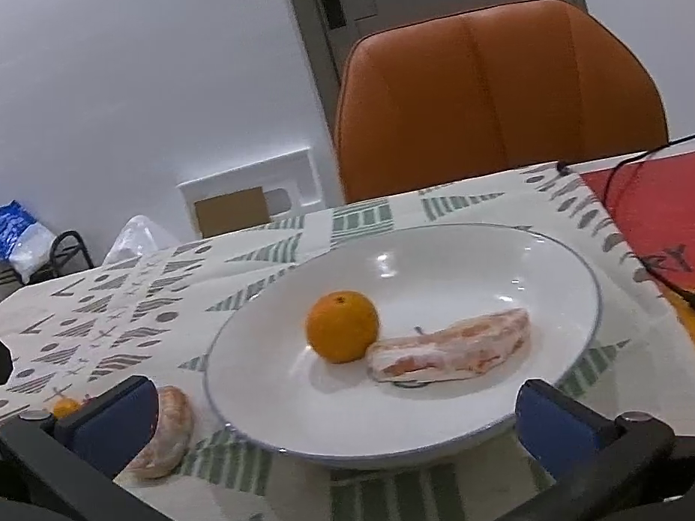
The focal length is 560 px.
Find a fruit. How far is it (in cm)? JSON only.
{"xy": [340, 322], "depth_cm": 30.9}
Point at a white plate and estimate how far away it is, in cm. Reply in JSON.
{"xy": [428, 278], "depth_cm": 35.7}
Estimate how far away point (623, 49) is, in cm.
70.0
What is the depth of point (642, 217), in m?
0.393
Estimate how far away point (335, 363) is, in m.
0.320
